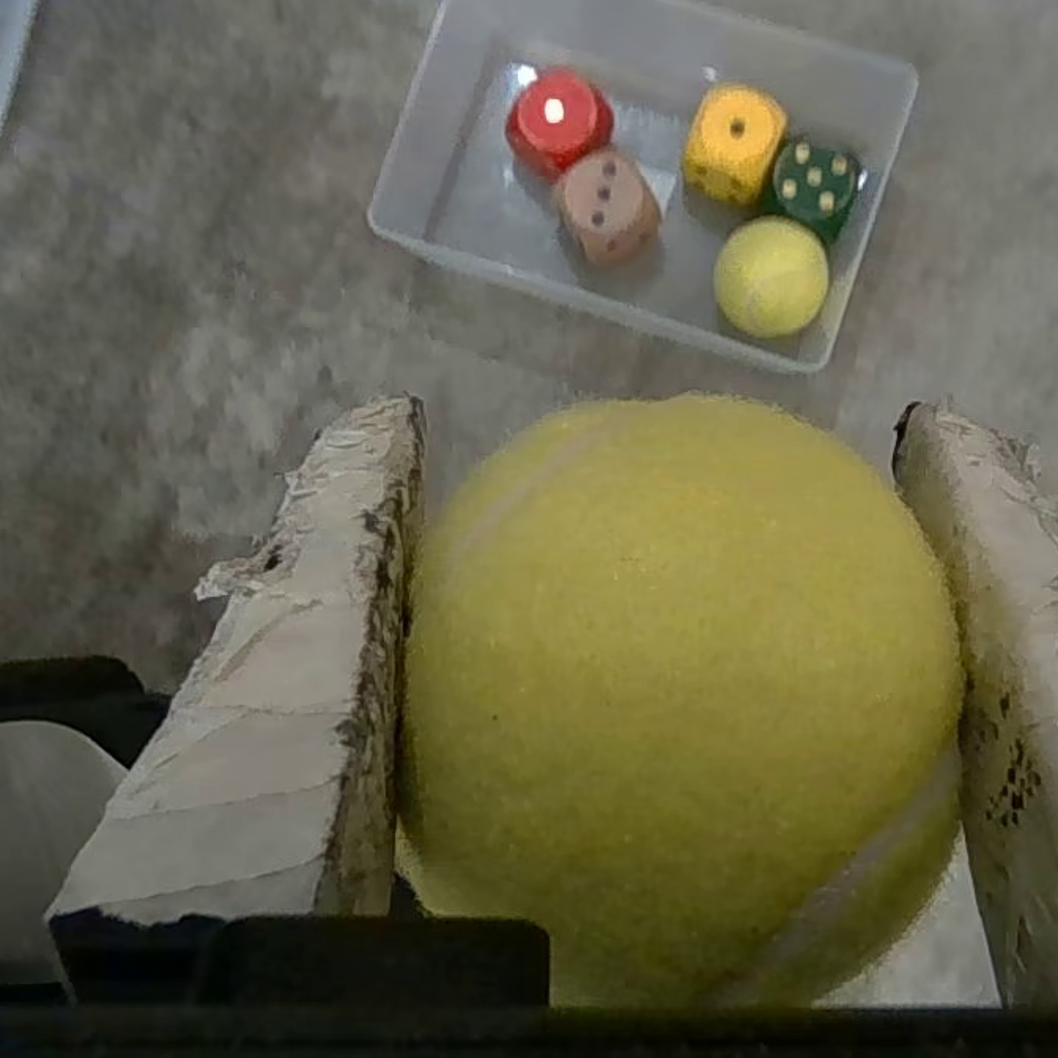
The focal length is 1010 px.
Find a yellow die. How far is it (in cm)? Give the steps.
Location: (734, 142)
Endpoints: (714, 201), (754, 88)
Span in pixels = sqrt((754 - 714)^2 + (201 - 88)^2) = 120 px
True span: about 6.6 cm
Distance = focal length * true span / span in pixels = 1010 * 6.6 / 120 = 55.5 cm
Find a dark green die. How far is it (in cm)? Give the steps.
Location: (814, 188)
Endpoints: (773, 168), (852, 207)
Span in pixels = sqrt((852 - 773)^2 + (207 - 168)^2) = 88 px
True span: about 4.9 cm
Distance = focal length * true span / span in pixels = 1010 * 4.9 / 88 = 56.2 cm
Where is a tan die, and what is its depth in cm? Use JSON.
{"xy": [608, 205], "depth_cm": 57.0}
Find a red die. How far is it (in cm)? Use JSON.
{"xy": [559, 120], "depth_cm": 57.4}
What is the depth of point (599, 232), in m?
0.569
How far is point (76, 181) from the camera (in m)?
0.645
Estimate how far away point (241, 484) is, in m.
0.626
